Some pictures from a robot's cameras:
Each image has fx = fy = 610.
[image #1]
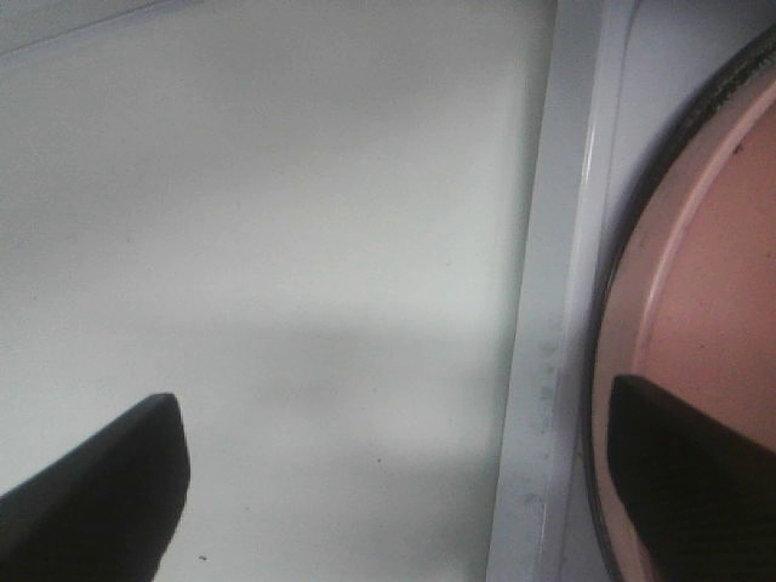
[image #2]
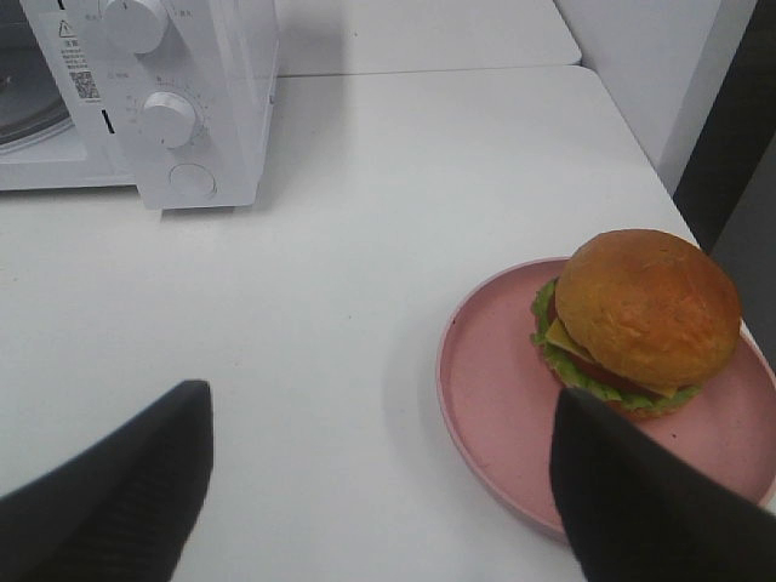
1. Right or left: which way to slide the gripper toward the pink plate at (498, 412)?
Right
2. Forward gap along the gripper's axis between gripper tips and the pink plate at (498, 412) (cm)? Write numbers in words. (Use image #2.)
Twenty-three centimetres
